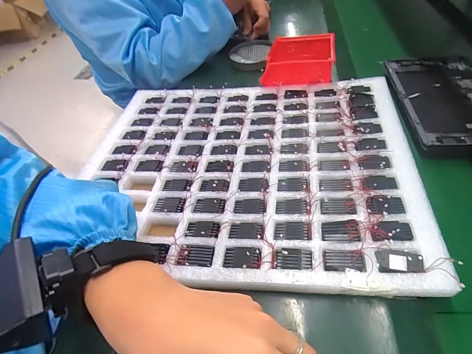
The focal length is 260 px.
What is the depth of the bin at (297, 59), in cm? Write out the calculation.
Edges: (265, 61), (335, 58)
Real size ≈ 13.5 cm
Apparent size = √((335 − 265)² + (61 − 58)²) = 70 px
Depth = focal length × real size ÷ apparent size = 260 × 13.5 ÷ 70 = 50.1 cm
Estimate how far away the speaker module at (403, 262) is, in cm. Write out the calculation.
Edges: (376, 260), (423, 261)
Real size ≈ 4.8 cm
Apparent size = √((423 − 376)² + (261 − 260)²) = 47 px
Depth = focal length × real size ÷ apparent size = 260 × 4.8 ÷ 47 = 26.6 cm
